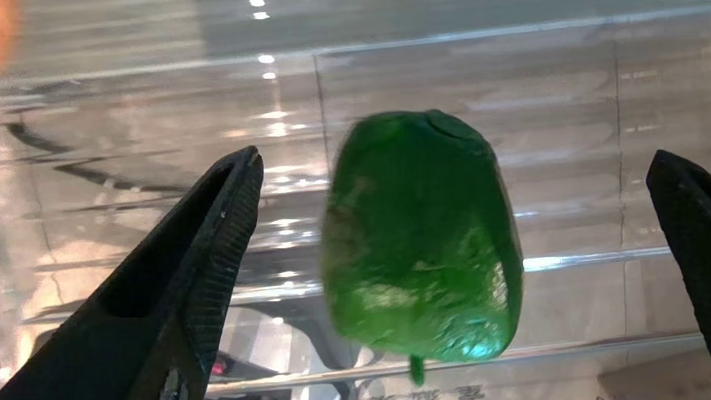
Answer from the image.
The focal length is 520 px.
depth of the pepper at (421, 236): 0.15 meters
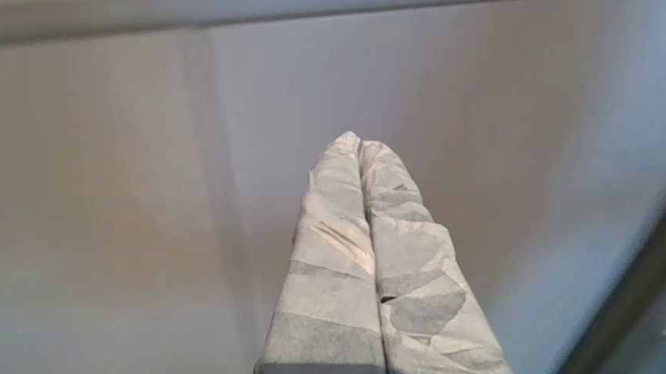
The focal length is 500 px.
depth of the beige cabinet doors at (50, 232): 0.58 meters
